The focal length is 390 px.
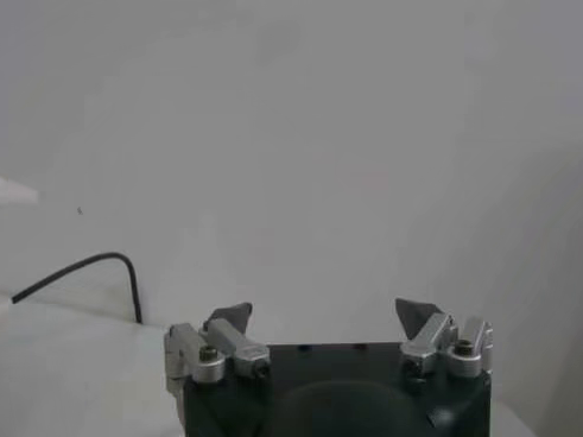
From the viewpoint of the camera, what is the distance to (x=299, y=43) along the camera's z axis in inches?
19.36

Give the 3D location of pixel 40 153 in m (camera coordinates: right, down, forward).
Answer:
(-0.313, -0.081, 0.507)

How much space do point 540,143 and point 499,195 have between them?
0.087 m

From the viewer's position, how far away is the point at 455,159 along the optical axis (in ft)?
1.624

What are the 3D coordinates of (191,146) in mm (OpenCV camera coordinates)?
(-124, -90, 501)

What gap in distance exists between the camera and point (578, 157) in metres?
0.492

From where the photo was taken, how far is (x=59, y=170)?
50.6 cm

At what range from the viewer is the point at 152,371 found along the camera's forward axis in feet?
1.372

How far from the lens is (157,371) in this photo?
16.52 inches

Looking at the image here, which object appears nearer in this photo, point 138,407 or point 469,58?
point 138,407

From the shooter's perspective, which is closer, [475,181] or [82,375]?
[82,375]

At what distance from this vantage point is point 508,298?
0.508 m

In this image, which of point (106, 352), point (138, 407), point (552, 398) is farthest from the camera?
point (552, 398)

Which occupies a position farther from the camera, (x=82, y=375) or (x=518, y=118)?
(x=518, y=118)

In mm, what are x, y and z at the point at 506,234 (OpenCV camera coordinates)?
(286, 21, 501)

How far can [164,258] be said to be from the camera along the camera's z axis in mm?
509

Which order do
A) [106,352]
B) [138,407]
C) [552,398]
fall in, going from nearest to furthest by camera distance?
[138,407]
[106,352]
[552,398]

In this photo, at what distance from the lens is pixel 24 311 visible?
1.621ft

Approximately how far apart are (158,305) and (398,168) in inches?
14.05

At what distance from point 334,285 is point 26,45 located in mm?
487

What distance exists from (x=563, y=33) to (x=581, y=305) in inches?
14.22

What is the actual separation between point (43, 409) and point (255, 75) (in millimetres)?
407

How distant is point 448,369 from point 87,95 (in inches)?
20.52
